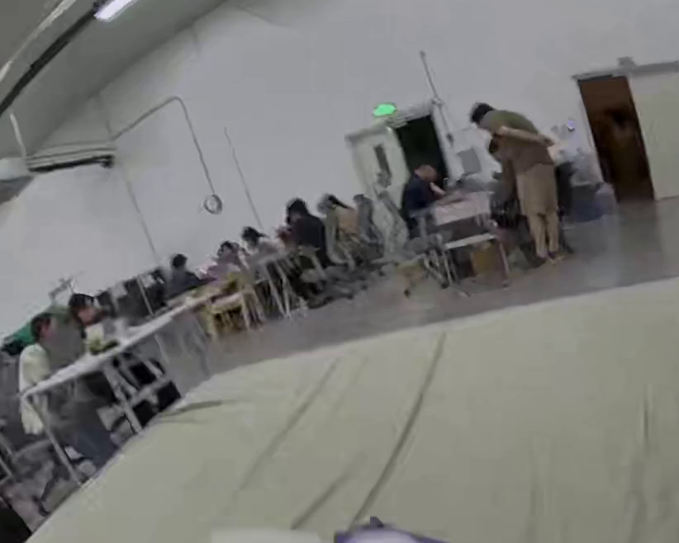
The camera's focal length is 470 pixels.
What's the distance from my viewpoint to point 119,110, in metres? Approximately 8.856 m.
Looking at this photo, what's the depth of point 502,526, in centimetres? The camera is 51.7 cm from point 502,526.
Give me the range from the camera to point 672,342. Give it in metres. That's 0.838 m.
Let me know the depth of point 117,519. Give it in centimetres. 92.4 cm from the camera.
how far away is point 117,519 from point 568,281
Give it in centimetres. They're about 339.5 cm apart.
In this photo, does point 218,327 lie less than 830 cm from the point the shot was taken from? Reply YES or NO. YES
